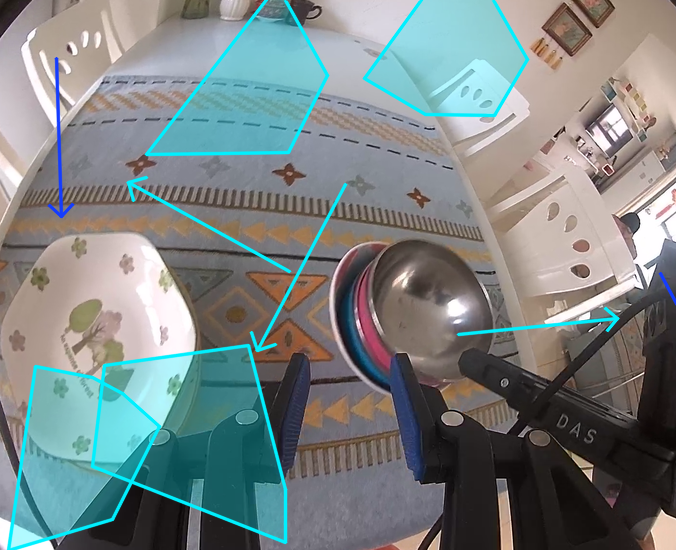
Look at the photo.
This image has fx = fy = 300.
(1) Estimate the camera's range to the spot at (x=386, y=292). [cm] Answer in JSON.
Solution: {"estimate_cm": 23.0}
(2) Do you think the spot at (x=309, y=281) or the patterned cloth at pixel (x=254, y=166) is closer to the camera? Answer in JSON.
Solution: {"estimate": "spot at (x=309, y=281)"}
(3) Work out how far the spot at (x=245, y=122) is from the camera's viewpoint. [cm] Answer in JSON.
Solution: {"estimate_cm": 38.6}
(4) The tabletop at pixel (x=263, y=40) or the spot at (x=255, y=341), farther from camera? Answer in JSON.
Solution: {"estimate": "tabletop at pixel (x=263, y=40)"}
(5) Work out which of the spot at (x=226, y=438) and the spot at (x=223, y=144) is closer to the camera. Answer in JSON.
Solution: {"estimate": "spot at (x=226, y=438)"}
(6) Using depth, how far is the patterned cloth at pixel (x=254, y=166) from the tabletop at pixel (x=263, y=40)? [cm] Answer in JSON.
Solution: {"estimate_cm": 52.4}
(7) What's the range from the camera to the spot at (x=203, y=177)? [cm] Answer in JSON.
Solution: {"estimate_cm": 31.6}
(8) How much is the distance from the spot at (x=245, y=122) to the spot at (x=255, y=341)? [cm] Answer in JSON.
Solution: {"estimate_cm": 32.2}
